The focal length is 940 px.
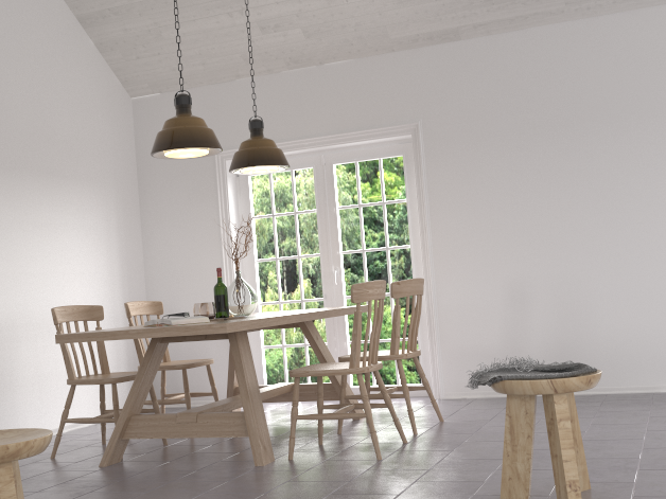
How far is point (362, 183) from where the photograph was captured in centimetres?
748

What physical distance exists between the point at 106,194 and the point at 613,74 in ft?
12.9

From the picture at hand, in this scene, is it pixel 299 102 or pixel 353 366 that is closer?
pixel 353 366

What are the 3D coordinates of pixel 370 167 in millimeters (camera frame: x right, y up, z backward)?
(295, 644, -7458)

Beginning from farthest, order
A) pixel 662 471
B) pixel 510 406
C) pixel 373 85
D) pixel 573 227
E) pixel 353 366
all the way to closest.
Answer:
1. pixel 373 85
2. pixel 573 227
3. pixel 353 366
4. pixel 662 471
5. pixel 510 406

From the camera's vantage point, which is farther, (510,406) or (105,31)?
(105,31)

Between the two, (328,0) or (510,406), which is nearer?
(510,406)

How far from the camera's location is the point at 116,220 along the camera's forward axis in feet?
24.9

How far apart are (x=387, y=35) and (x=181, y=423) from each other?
11.3 feet

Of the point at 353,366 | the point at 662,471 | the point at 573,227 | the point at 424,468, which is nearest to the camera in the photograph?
the point at 662,471

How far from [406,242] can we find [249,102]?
1.70 m

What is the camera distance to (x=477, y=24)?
271 inches

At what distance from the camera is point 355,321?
4824mm

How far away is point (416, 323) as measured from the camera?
5749 millimetres

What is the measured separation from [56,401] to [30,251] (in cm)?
109

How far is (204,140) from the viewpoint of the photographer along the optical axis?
17.1 ft

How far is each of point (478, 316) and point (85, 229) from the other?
3047mm

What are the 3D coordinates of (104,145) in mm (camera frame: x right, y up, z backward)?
(-1839, 836, -7514)

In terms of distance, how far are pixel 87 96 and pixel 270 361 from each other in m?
2.59

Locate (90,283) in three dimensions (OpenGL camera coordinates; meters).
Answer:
(-1.86, -0.26, -7.16)

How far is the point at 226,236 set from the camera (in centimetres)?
767

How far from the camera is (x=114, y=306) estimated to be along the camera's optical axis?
24.4 feet

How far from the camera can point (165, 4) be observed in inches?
279
